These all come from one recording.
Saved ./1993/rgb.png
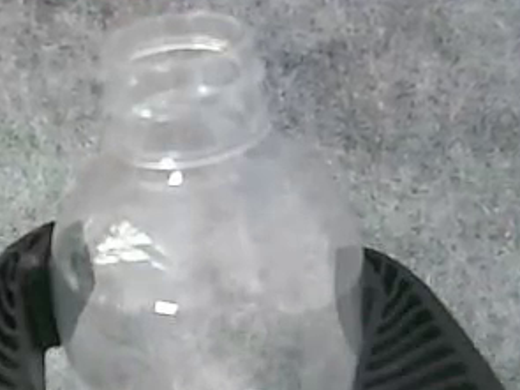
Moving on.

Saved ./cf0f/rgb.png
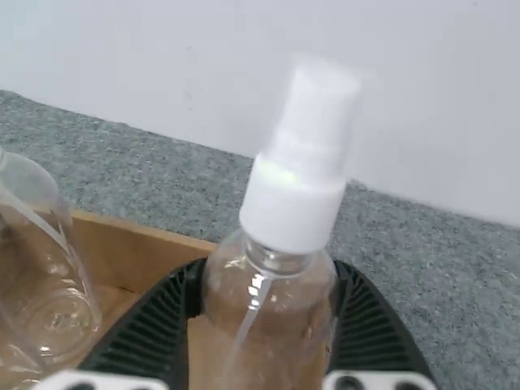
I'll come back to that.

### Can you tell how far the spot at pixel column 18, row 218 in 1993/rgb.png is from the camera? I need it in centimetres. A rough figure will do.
About 20cm.

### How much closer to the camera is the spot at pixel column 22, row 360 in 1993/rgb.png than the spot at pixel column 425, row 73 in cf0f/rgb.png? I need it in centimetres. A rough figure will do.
13cm.

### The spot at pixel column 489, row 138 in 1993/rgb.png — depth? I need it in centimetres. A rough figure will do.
About 20cm.

